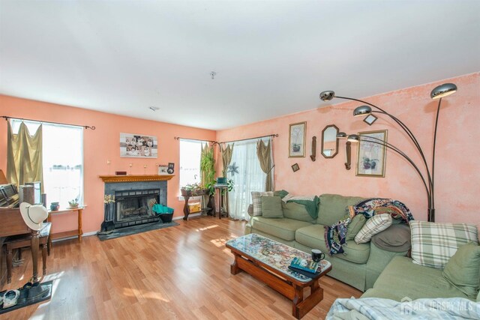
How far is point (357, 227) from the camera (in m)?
2.396
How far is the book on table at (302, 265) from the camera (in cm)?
193.1
